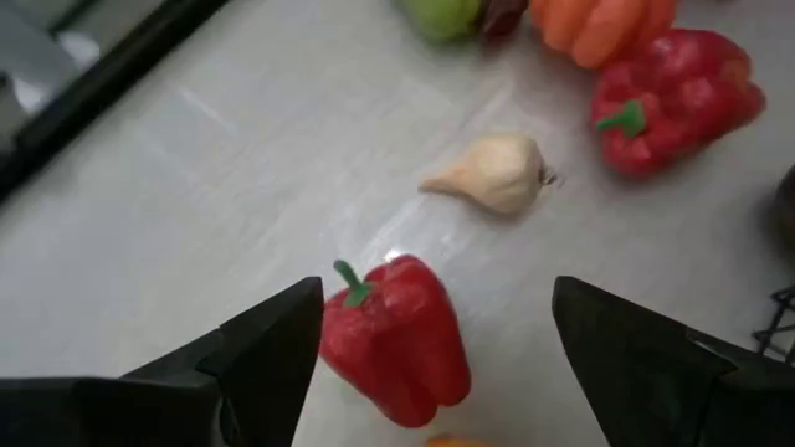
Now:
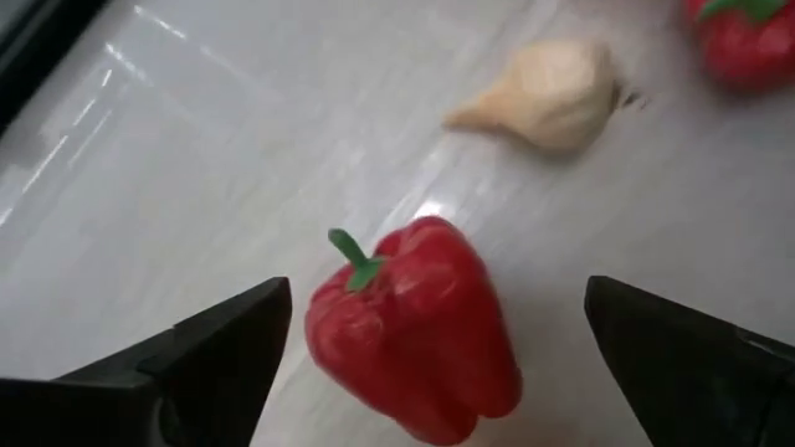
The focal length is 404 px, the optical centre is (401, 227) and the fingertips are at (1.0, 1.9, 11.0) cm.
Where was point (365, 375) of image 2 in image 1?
[358, 365]
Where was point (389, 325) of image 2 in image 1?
[378, 328]
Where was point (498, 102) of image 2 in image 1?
[460, 175]
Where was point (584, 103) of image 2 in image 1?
[518, 182]
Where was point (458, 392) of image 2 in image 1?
[426, 382]
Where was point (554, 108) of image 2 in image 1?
[498, 183]
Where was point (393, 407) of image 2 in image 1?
[376, 393]
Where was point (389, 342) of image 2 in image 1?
[378, 340]
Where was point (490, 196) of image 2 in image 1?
[451, 244]
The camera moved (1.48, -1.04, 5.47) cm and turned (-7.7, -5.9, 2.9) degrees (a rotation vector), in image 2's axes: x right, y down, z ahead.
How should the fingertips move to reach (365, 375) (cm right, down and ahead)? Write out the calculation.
Match in image 1: (358, 365)
Lens distortion: small
With the camera's turn undone = (358, 365) rotated by (7.7, 5.9, -2.9) degrees = (406, 307)
Parallax in y = 307 - 375 = -68 px
Pixels from centre = 307 - 227 = 80 px
Depth = (focal length · move down - pixels from centre · move ahead) / parallax = (404 · (-1.04) - 80 · 5.47) / (-68) = (-420.16 - 437.6) / (-68) = -857.76 / (-68) = 12.6 cm
Right of the camera = (x - centre x) · depth / focal length = (365 - 401) · 12.6 / 404 = -1.1 cm
Down from the camera = (y - centre y) · depth / focal length = (375 - 227) · 12.6 / 404 = 4.6 cm
Offset = (right, down, depth) - fingertips = (-1.1, 4.6, 12.6) - (1.0, 1.9, 11.0) = (-2.1, 2.7, 1.6) cm
Would the fingertips close on that exact spot? no
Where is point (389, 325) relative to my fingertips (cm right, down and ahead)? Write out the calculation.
Match in image 1: (378, 328)
Lens distortion: small
With the camera's turn undone = (378, 328) rotated by (7.7, 5.9, -2.9) degrees = (423, 272)
Parallax in y = 272 - 325 = -53 px
Pixels from centre = 272 - 227 = 45 px
Depth = (focal length · move down - pixels from centre · move ahead) / parallax = (404 · (-1.04) - 45 · 5.47) / (-53) = (-420.16 - 246.15) / (-53) = -666.31 / (-53) = 12.6 cm
Right of the camera = (x - centre x) · depth / focal length = (389 - 401) · 12.6 / 404 = -0.4 cm
Down from the camera = (y - centre y) · depth / focal length = (325 - 227) · 12.6 / 404 = 3.1 cm
Offset = (right, down, depth) - fingertips = (-0.4, 3.1, 12.6) - (1.0, 1.9, 11.0) = (-1.4, 1.2, 1.6) cm
Would the fingertips close on that exact spot? maybe
